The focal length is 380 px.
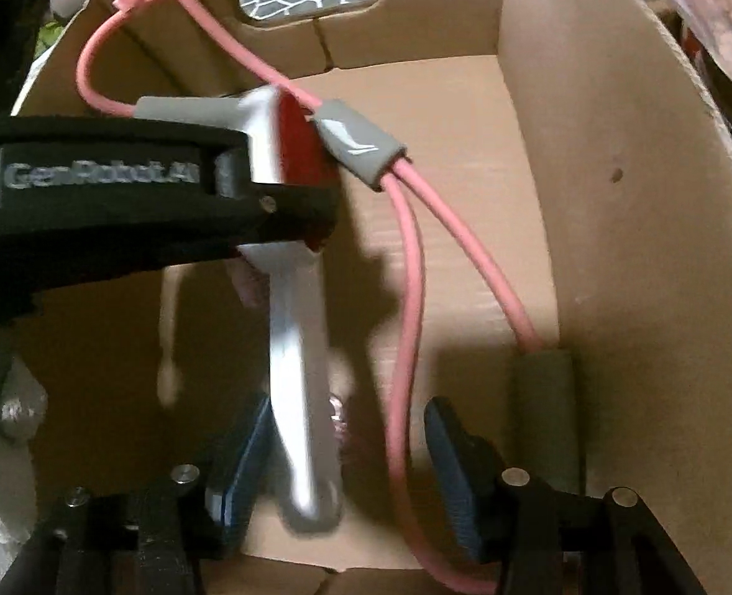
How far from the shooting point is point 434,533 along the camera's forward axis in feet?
0.559

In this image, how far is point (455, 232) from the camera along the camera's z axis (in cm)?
19.8

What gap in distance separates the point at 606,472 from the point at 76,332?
25.2 centimetres

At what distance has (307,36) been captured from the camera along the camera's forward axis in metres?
0.211

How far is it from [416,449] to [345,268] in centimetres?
10.3

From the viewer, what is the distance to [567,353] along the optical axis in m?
0.157

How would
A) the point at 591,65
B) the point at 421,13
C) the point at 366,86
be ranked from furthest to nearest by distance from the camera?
the point at 366,86 → the point at 421,13 → the point at 591,65

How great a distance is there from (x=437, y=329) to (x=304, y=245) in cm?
9.6

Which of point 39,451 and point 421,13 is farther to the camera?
point 421,13

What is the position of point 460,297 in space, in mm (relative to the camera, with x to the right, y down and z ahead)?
(49, 0, 195)

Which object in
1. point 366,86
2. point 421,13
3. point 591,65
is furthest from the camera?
point 366,86

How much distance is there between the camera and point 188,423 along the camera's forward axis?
0.207m

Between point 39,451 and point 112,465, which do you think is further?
point 112,465

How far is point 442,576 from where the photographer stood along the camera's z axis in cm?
13.6

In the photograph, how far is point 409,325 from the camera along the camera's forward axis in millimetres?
193

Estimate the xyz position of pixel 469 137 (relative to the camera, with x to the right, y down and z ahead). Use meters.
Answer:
(0.064, -0.098, 0.216)

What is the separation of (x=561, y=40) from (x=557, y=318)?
13.8 centimetres

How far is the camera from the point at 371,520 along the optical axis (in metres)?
0.178

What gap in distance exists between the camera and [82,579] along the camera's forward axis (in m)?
0.041

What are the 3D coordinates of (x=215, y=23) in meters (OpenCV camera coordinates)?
(-0.088, -0.164, 0.173)

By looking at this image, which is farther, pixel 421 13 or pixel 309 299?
pixel 421 13

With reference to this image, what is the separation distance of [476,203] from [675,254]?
13.2 centimetres

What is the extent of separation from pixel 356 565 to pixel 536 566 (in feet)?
0.526
